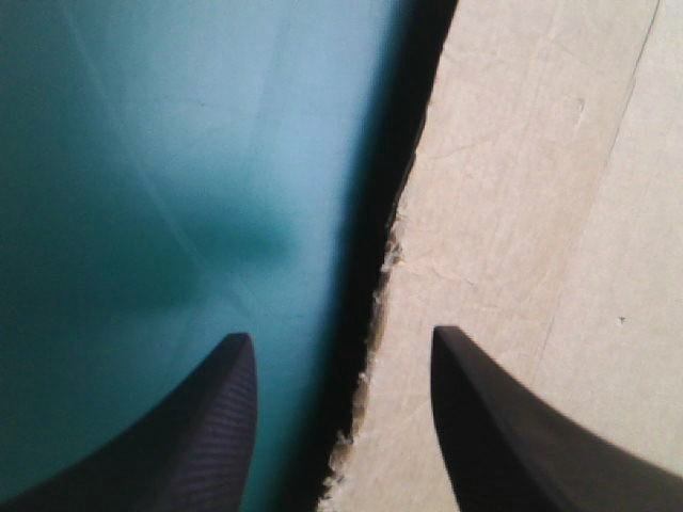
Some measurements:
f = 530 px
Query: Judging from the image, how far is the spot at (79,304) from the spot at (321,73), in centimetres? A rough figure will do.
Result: That's roughly 9 centimetres.
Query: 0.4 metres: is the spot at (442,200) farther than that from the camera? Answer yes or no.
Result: No
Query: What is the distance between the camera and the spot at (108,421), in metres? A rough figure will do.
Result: Its depth is about 0.15 metres.
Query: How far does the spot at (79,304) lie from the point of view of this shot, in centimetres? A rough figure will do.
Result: I'd say 14 centimetres.
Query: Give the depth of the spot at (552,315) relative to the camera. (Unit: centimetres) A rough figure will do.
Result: Looks like 22 centimetres.
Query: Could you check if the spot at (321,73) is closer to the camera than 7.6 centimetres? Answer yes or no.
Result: No
